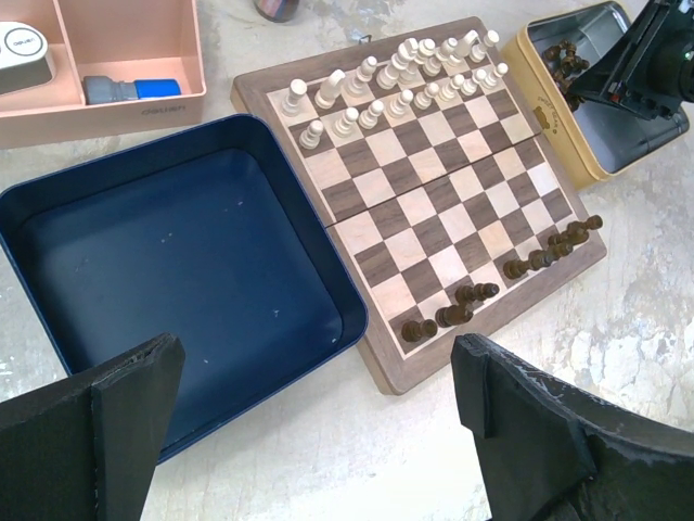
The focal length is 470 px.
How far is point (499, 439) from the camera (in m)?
0.113
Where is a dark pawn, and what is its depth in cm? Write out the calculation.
Location: (415, 330)
Endpoints: (402, 331), (437, 331)
Size in pixels = 437 - 402 = 35 px
Actual size ≈ 2.7 cm
Depth = focal length × actual size / size in pixels = 470 × 2.7 / 35 = 36.3 cm
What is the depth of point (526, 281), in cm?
43.2
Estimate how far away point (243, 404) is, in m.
0.335
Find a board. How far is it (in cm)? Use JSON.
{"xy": [440, 190], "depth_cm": 41.9}
